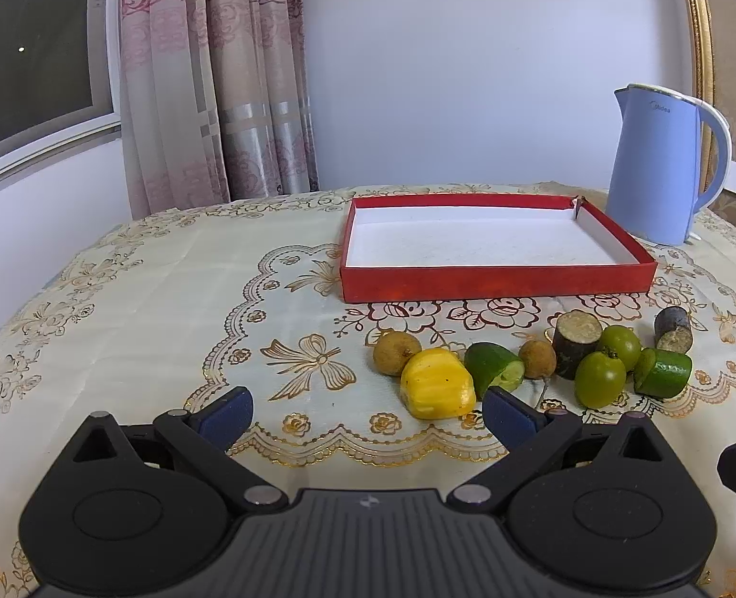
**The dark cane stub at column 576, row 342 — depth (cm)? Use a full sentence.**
Along the camera's viewing axis, the dark cane stub at column 576, row 342 is 19.7 cm out.

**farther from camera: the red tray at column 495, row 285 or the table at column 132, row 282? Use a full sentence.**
Given the red tray at column 495, row 285 and the table at column 132, row 282, the farther one from the lens is the table.

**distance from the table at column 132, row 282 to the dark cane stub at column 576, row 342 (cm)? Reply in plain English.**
Straight-line distance, the table at column 132, row 282 to the dark cane stub at column 576, row 342: 45.8 cm.

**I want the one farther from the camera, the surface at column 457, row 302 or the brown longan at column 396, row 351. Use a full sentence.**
Of the surface at column 457, row 302 and the brown longan at column 396, row 351, the one farther from the camera is the surface at column 457, row 302.

